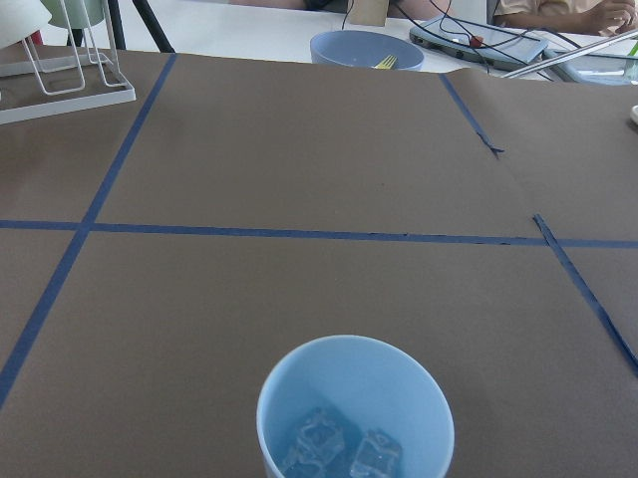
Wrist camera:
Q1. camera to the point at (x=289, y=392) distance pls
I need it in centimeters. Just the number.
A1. 21.3

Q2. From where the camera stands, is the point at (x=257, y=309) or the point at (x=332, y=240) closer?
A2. point at (x=257, y=309)

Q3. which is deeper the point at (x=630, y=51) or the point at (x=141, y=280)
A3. point at (x=630, y=51)

